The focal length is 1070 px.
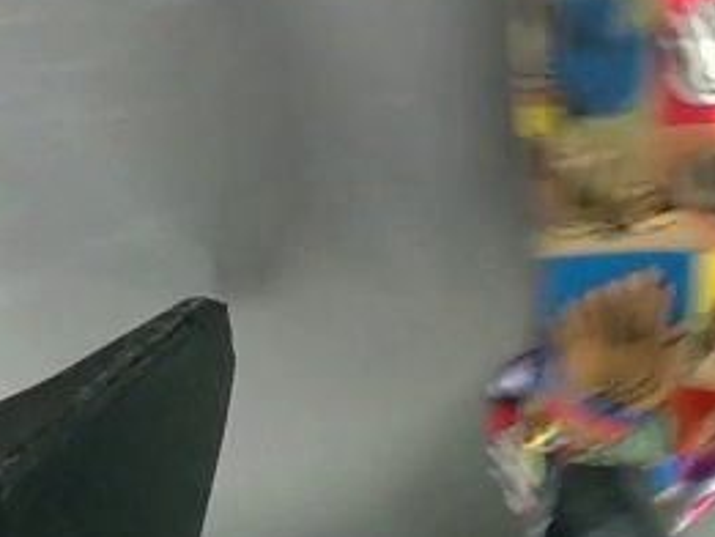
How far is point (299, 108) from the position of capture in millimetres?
140

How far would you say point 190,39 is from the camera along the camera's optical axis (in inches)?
5.27

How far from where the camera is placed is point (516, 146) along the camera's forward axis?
14.2 cm

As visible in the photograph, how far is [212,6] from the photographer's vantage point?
0.429 feet

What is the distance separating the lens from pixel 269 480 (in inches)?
7.60

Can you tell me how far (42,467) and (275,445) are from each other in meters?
0.092

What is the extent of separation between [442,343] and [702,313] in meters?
0.048

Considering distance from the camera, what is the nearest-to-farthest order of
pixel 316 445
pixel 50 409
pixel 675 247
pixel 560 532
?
1. pixel 50 409
2. pixel 675 247
3. pixel 560 532
4. pixel 316 445

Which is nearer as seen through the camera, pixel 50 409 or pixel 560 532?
pixel 50 409

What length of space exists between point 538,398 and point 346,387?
3.7cm

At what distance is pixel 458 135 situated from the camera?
142 millimetres

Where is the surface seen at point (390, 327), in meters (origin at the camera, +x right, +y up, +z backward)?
(0.005, -0.009, -0.166)

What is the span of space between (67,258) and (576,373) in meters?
0.074

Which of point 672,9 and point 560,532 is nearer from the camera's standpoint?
point 672,9

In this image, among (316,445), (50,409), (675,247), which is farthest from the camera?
(316,445)

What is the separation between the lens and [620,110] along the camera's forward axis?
0.119m

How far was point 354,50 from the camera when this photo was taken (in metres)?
0.134

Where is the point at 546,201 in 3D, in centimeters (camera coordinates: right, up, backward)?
(2.3, 0.8, -13.0)

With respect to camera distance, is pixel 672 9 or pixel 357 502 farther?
pixel 357 502

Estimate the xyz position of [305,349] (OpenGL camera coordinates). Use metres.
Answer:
(-0.008, -0.012, -0.170)

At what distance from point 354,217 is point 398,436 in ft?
0.160

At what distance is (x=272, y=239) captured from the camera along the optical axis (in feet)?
0.510

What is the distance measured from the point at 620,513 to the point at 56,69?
0.100m
